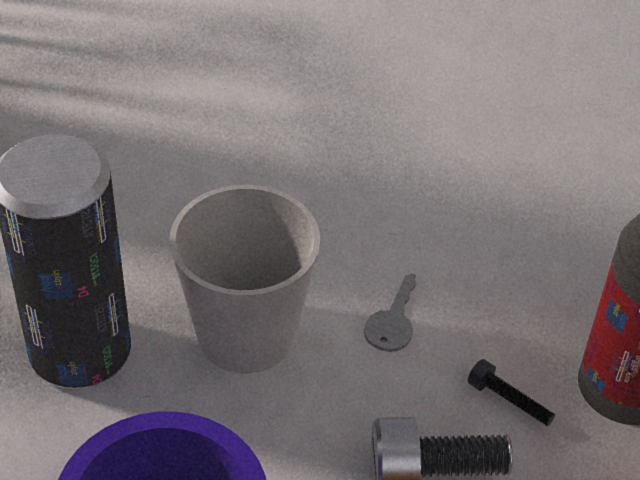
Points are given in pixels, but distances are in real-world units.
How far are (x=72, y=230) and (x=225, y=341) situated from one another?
0.111 metres

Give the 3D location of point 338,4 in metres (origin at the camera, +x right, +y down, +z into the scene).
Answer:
(0.013, -0.161, 0.882)

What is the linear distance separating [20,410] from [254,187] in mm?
163

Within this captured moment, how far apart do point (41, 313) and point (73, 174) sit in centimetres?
7.8

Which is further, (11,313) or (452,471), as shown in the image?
(11,313)

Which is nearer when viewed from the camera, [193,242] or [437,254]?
[193,242]

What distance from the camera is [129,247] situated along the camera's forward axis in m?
0.724

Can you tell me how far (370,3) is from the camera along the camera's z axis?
0.884 m

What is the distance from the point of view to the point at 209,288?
606 millimetres

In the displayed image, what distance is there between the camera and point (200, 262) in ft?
2.182

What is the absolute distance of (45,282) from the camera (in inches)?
23.30

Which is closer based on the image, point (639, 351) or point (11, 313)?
point (639, 351)

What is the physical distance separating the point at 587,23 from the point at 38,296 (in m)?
0.453

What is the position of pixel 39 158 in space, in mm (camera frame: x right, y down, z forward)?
(-126, -37, 579)

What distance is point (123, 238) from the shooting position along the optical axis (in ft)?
2.391

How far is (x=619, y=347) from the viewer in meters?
0.618

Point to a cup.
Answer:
(245,257)

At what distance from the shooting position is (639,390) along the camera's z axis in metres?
0.632
